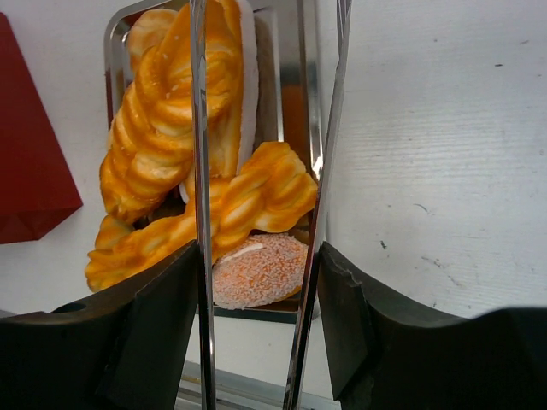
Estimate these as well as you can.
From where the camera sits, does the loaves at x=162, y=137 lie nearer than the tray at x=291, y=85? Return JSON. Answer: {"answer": true}
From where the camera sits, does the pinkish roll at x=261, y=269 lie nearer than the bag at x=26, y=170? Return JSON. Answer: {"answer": true}
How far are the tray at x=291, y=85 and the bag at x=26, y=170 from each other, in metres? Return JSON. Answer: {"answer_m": 0.331}
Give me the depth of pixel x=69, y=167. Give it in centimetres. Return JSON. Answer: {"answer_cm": 44.5}
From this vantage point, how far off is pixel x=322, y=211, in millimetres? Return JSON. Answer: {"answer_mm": 309}
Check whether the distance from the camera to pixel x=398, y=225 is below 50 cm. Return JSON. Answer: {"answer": true}
